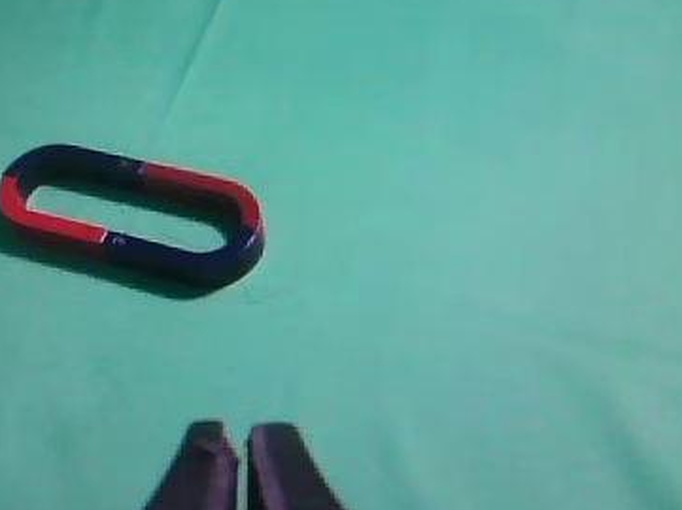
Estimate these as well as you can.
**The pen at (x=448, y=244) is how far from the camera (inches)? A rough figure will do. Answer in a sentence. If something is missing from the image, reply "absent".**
absent

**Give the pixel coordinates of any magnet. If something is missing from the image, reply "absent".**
(x=201, y=242)

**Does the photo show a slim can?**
No

